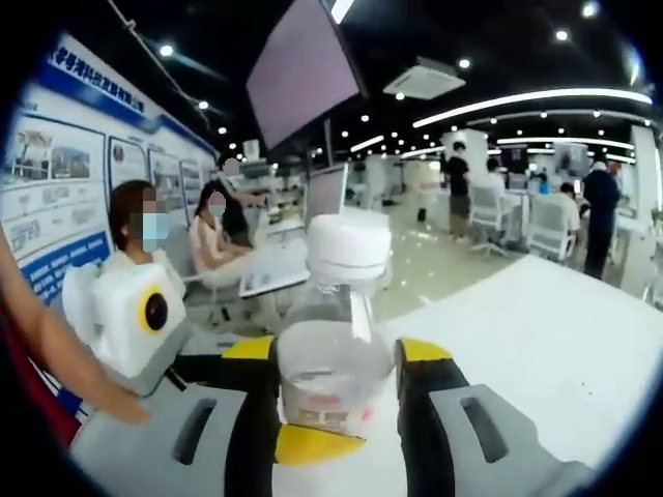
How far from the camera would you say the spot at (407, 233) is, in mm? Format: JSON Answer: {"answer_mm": 4106}
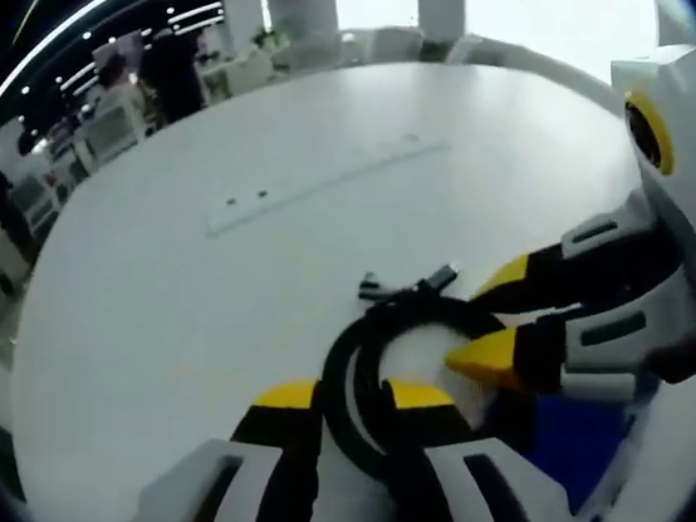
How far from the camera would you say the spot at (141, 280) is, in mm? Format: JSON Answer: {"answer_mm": 193}
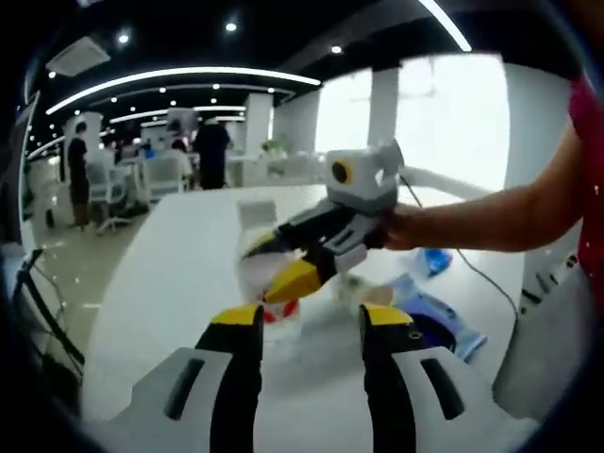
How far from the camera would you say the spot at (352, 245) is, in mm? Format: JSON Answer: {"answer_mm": 173}
